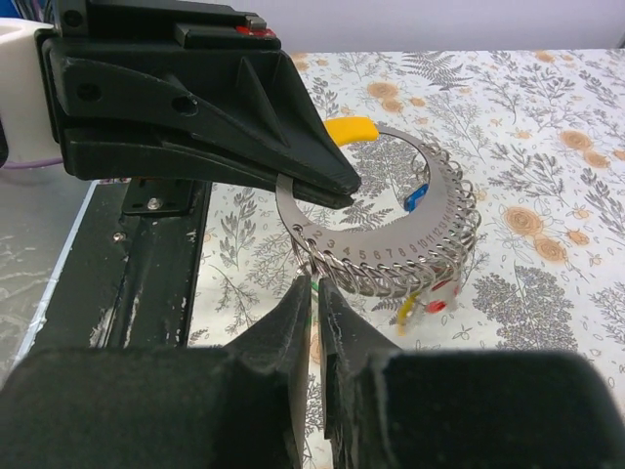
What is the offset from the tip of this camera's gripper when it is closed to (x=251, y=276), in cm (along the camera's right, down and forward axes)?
(-6.0, 1.6, 20.8)

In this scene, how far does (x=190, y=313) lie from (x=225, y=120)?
224mm

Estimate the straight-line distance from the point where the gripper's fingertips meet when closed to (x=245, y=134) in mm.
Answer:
68

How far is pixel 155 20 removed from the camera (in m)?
0.158

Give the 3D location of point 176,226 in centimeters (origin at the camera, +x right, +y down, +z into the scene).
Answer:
(-14.4, -1.3, 39.3)

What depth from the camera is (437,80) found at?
1.888 feet

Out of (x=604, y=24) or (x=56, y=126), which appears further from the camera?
(x=604, y=24)

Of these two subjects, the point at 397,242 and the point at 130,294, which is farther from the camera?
the point at 130,294

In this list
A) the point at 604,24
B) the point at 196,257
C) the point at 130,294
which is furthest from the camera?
the point at 604,24

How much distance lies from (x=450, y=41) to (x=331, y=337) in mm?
724

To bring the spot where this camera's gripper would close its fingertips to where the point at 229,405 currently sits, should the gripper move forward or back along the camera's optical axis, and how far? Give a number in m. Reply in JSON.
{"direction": "back", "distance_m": 0.114}

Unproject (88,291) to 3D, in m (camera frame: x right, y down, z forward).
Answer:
(-0.204, 0.047, 0.340)

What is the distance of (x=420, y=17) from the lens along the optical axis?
2.083 ft

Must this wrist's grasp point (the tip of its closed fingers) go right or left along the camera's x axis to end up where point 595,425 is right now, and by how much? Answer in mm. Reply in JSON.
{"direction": "right", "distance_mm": 23}

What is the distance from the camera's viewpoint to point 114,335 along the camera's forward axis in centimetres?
31.9

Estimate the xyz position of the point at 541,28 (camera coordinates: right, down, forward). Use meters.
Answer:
(0.393, -0.366, 0.658)

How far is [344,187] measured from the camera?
0.167 m

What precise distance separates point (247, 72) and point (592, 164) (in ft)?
1.530

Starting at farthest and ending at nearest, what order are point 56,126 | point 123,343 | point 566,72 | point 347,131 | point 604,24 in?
point 604,24 → point 566,72 → point 123,343 → point 347,131 → point 56,126

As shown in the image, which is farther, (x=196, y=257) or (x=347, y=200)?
(x=196, y=257)

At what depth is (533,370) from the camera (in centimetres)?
3.3

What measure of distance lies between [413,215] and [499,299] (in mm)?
210

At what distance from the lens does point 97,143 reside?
0.151 metres

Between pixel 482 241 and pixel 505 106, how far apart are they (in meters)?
0.260

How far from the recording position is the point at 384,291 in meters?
0.158

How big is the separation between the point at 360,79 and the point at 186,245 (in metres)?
0.372

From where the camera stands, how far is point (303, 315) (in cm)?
10.3
